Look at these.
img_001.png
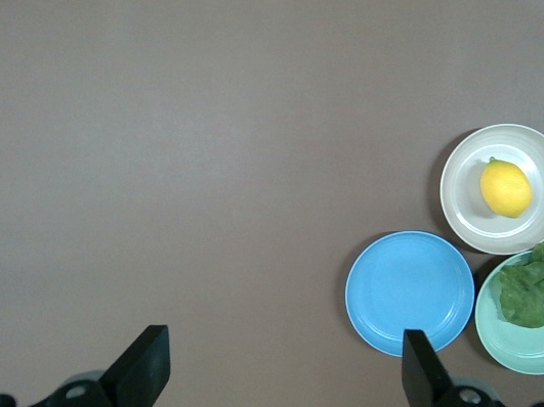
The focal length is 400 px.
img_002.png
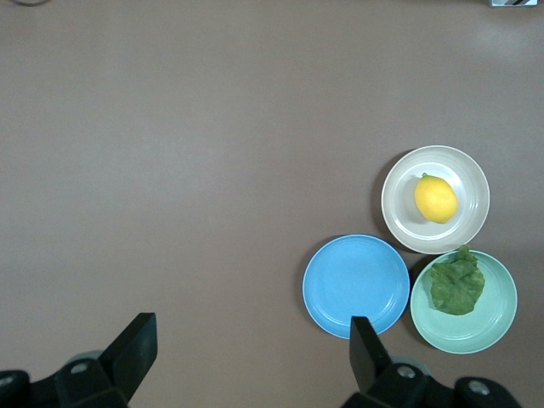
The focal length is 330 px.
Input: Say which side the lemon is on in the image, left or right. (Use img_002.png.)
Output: right
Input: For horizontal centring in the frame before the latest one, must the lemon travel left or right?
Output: left
